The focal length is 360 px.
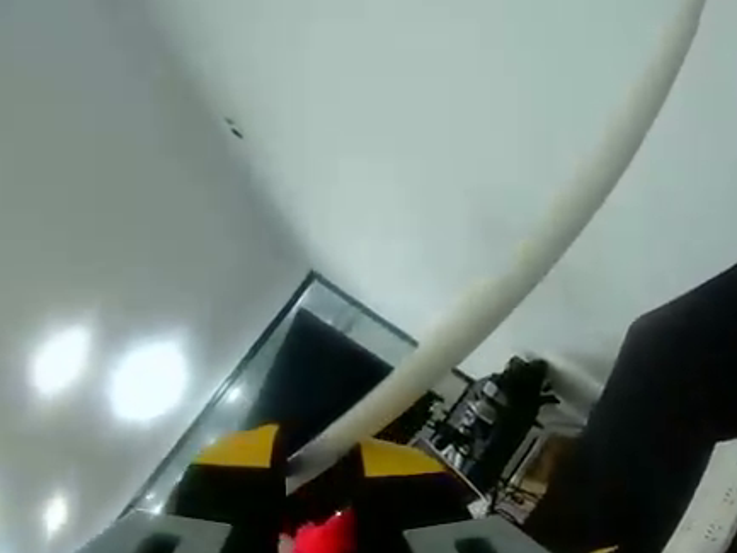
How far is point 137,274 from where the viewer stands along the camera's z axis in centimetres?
150.1

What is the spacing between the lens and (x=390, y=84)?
0.70 meters

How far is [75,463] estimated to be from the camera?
1.51 m

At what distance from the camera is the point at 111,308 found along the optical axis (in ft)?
4.71

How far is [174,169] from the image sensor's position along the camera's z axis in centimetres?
141.9

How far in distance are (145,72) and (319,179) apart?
844 millimetres

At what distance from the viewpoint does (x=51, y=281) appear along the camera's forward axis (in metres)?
1.09

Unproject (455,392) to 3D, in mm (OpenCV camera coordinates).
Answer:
(653, 840, 2498)

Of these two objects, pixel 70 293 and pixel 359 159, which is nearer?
pixel 359 159

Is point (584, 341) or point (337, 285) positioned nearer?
point (584, 341)

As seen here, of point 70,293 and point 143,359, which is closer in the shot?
point 70,293

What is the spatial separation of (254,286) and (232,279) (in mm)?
243

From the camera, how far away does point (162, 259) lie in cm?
160.2

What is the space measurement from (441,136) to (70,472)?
2748 mm

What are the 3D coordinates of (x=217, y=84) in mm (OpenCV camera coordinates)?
(-544, -728, 1121)

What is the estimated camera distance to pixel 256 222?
2072 mm

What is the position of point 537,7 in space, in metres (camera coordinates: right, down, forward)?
(0.256, -0.371, 0.361)

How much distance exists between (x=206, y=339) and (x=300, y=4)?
209.4 cm

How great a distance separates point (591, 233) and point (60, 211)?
1726 mm

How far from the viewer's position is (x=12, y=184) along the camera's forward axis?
776 mm

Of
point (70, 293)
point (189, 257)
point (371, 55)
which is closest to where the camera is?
point (371, 55)

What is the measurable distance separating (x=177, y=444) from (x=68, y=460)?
3.351 feet

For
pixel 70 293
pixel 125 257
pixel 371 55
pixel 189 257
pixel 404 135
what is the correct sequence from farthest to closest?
1. pixel 189 257
2. pixel 125 257
3. pixel 70 293
4. pixel 404 135
5. pixel 371 55
